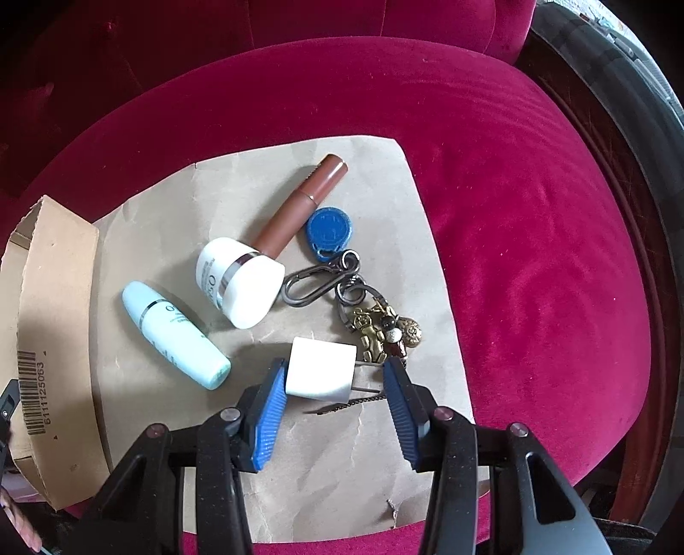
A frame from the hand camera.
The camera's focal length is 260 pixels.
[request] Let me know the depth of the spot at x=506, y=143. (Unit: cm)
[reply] 20.5 cm.
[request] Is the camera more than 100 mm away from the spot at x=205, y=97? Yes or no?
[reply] Yes.
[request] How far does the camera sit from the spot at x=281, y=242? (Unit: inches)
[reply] 6.3 in.
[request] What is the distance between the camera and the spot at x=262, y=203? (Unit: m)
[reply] 0.181 m.
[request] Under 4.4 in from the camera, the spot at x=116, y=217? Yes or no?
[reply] No.
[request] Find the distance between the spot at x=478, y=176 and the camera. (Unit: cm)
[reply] 19.7 cm.
